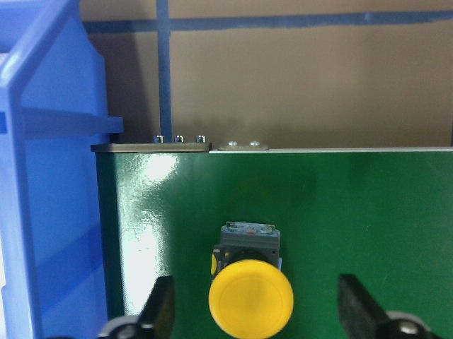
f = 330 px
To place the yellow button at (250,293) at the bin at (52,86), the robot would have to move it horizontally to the left in the image.
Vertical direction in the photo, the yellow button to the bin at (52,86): up.
